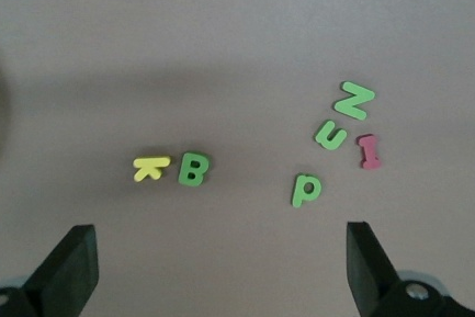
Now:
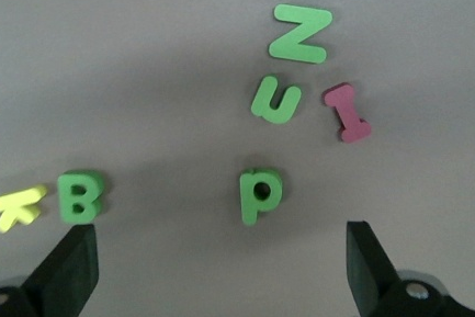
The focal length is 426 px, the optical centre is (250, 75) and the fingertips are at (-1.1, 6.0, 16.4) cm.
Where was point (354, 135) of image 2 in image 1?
[370, 166]
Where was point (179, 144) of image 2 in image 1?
[264, 149]
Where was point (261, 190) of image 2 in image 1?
[307, 187]
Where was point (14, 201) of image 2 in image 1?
[150, 163]
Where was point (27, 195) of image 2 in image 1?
[161, 161]
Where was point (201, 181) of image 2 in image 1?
[272, 174]
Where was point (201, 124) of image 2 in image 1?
[281, 139]
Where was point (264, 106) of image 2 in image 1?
[324, 138]
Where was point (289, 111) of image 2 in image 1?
[337, 143]
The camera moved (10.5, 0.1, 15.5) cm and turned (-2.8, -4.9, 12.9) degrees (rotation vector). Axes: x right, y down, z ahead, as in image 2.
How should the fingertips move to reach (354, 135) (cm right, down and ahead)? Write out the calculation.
Same point in image 1: (370, 166)
Lens distortion: small
Without the rotation = (370, 166) rotated by (2.8, 4.9, -12.9) degrees = (425, 113)
Parallax in x = 425 - 354 = 71 px
Pixels from centre = 425 - 250 = 175 px
Depth = (focal length × move right - pixels from centre × move ahead) / parallax = (426 × 10.5 - 175 × 15.5) / 71 = (4473 - 2712.5) / 71 = 1760.5 / 71 = 24.8 cm
Right of the camera = (x - centre x) × depth / focal length = (354 - 250) × 24.8 / 426 = 6.1 cm
Down from the camera = (y - centre y) × depth / focal length = (135 - 75) × 24.8 / 426 = 3.5 cm
From the fingertips = (right, down, depth) - fingertips = (6.1, 3.5, 24.8) - (-1.1, 6.0, 16.4) = (7.2, -2.5, 8.4) cm
Between the fingers? no
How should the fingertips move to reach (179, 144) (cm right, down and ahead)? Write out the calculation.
Same point in image 1: (264, 149)
Lens distortion: small
Without the rotation = (264, 149) rotated by (2.8, 4.9, -12.9) degrees = (314, 119)
Parallax in x = 314 - 179 = 135 px
Pixels from centre = 314 - 250 = 64 px
Depth = (focal length × move right - pixels from centre × move ahead) / parallax = (426 × 10.5 - 64 × 15.5) / 135 = (4473 - 992) / 135 = 3481 / 135 = 25.8 cm
Right of the camera = (x - centre x) × depth / focal length = (179 - 250) × 25.8 / 426 = -4.3 cm
Down from the camera = (y - centre y) × depth / focal length = (144 - 75) × 25.8 / 426 = 4.2 cm
From the fingertips = (right, down, depth) - fingertips = (-4.3, 4.2, 25.8) - (-1.1, 6.0, 16.4) = (-3.2, -1.8, 9.4) cm
Between the fingers? no
